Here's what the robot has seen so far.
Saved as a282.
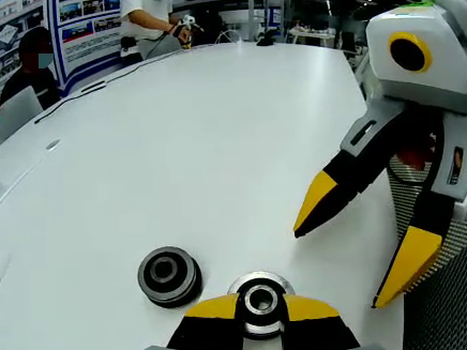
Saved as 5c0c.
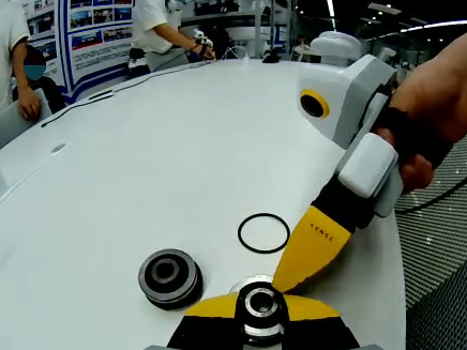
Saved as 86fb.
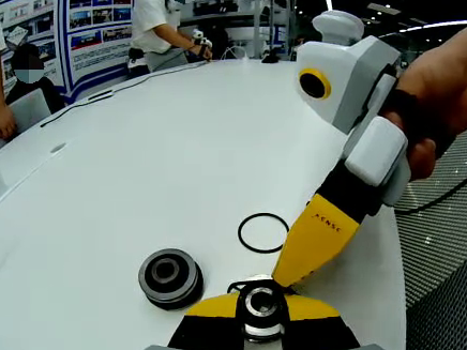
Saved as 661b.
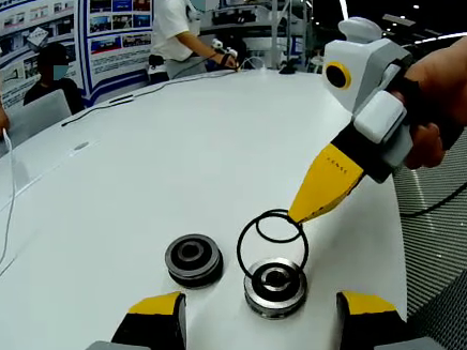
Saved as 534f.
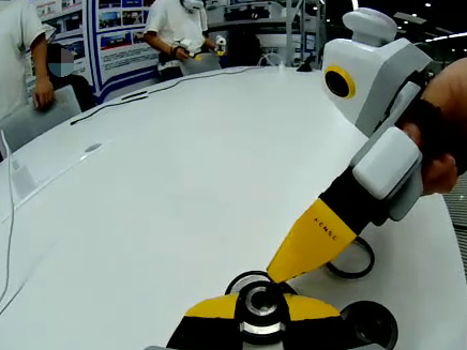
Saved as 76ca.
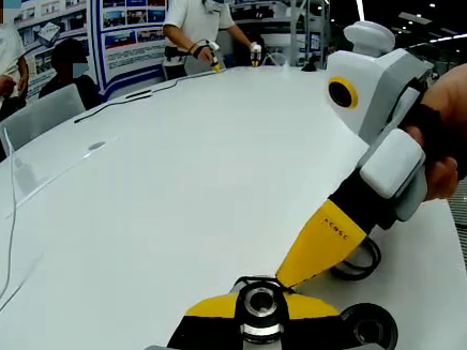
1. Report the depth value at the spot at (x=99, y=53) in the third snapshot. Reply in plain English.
Looks like 1942 millimetres.
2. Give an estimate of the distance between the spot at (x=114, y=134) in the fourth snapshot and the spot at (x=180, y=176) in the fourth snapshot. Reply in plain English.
Somewhere around 310 millimetres.
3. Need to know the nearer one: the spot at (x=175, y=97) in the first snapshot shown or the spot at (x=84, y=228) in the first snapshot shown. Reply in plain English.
The spot at (x=84, y=228) in the first snapshot shown is nearer.
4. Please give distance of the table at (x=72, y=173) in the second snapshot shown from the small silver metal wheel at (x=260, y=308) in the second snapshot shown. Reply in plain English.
340 millimetres or so.
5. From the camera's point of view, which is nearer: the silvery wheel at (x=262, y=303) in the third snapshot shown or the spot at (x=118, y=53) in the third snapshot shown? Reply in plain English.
The silvery wheel at (x=262, y=303) in the third snapshot shown is closest.
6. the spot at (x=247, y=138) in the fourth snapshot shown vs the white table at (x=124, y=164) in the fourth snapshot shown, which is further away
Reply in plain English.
That would be the spot at (x=247, y=138) in the fourth snapshot shown.
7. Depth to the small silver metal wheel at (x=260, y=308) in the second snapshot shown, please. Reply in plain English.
Close to 116 millimetres.
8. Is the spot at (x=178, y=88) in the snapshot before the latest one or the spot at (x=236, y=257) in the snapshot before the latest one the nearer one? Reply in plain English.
The spot at (x=236, y=257) in the snapshot before the latest one is nearer the lens.
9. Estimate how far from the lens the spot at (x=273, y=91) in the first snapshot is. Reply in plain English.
Roughly 477 millimetres from the viewpoint.
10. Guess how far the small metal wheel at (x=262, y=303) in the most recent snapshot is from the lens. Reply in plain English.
120 millimetres from the camera.
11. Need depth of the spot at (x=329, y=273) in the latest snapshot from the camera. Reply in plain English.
I'd estimate 146 millimetres.
